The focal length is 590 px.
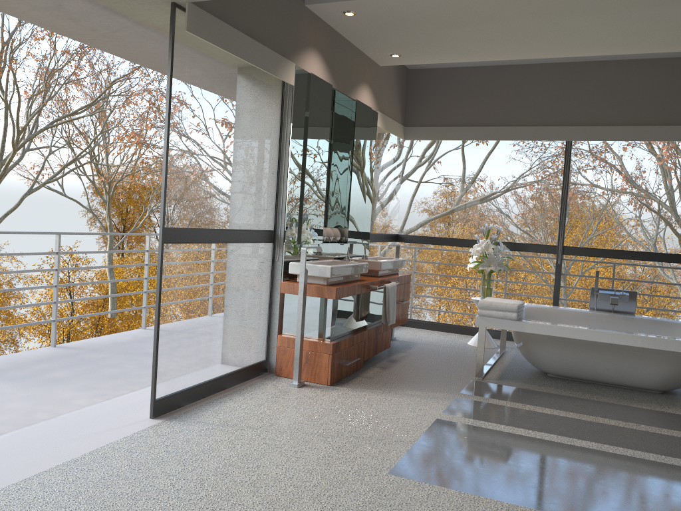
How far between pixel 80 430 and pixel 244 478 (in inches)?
40.7

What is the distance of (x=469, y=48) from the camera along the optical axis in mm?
5234

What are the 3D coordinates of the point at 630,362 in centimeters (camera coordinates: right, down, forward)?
(221, 87, 451)

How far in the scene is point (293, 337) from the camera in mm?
4340

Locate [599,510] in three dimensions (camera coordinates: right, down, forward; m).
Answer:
(1.12, 1.13, 2.56)

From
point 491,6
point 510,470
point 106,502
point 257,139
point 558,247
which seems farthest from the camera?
point 257,139

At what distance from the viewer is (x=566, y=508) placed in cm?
256

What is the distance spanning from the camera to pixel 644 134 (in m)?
5.88

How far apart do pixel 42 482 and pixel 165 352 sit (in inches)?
173

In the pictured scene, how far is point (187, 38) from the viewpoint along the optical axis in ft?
24.2

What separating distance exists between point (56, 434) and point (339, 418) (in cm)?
154

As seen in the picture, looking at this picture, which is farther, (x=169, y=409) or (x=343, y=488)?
(x=169, y=409)

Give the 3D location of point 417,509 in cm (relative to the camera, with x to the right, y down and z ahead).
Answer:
(32, 108, 246)

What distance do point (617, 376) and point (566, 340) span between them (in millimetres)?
483

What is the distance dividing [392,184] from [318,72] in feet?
13.2

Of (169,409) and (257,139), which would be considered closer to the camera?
(169,409)

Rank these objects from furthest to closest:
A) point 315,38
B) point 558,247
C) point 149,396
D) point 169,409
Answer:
1. point 558,247
2. point 315,38
3. point 149,396
4. point 169,409

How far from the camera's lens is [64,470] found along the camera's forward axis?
2.61 m

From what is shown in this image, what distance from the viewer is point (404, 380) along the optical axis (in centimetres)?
451

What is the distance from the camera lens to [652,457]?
324 centimetres

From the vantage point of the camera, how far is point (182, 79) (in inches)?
293

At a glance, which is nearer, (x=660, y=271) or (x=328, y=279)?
(x=328, y=279)

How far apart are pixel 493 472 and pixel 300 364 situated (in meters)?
1.67
